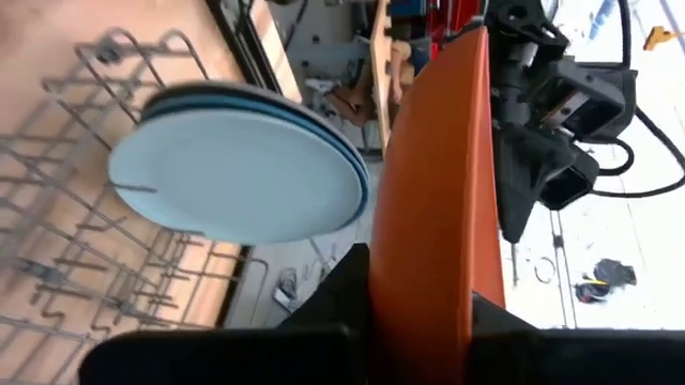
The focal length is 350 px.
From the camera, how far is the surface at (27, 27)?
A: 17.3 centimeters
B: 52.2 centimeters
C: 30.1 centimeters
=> C
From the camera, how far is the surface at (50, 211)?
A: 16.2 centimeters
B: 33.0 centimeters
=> B
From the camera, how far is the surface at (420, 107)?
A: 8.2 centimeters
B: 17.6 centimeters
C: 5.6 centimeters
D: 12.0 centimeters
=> A
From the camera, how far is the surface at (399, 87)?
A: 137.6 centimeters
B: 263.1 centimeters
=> B
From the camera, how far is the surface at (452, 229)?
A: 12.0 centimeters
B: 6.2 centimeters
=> B
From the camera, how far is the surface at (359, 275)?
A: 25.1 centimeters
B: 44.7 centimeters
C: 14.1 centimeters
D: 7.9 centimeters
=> D
